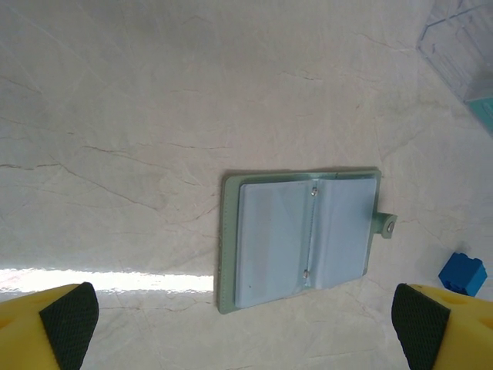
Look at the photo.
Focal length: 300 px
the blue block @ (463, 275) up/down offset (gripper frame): down 18.0 centimetres
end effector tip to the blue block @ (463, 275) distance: 37.9 centimetres
